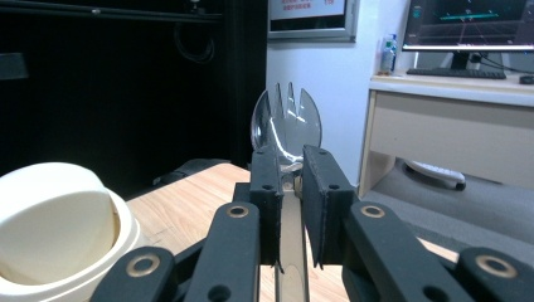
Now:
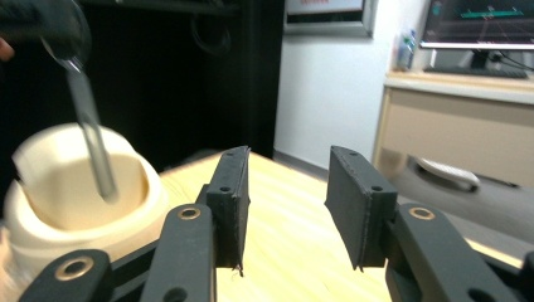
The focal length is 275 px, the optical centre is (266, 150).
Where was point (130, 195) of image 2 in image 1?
[101, 235]
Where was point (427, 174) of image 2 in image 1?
[415, 174]
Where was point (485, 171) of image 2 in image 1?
[469, 170]
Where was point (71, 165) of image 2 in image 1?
[33, 209]
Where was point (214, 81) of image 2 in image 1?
[200, 89]
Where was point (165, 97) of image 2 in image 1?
[151, 108]
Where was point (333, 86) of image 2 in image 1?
[319, 91]
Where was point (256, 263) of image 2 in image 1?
hidden
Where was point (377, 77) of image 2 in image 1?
[361, 81]
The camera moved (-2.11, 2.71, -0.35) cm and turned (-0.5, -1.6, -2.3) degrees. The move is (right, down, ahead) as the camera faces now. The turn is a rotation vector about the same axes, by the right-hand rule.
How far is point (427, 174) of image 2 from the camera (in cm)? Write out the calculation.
Match in image 1: (415, 174)
Lens distortion: small
Without the rotation = (415, 174) rotated by (0.5, 1.6, 2.3) degrees = (424, 178)
Disparity in y = 178 - 174 = 4 px, too small to triangulate
Depth by eye: about 192.9 cm
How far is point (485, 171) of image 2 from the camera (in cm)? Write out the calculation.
Match in image 1: (469, 170)
Lens distortion: small
Without the rotation = (469, 170) rotated by (0.5, 1.6, 2.3) degrees = (480, 176)
Disparity in x = 480 - 485 = -5 px, too small to triangulate
Depth by eye: about 123.8 cm
